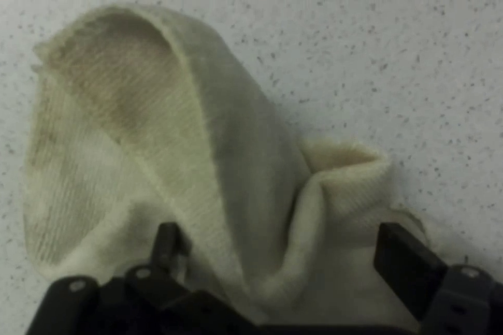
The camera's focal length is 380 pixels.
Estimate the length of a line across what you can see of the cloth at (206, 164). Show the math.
Physical size ≈ 14.9 cm
Opposite edges: (28, 144), (389, 185)
Apparent size = √((389 - 28)² + (185 - 144)²) = 363 px
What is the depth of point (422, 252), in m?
0.130
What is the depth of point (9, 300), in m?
0.183
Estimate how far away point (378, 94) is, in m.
0.167
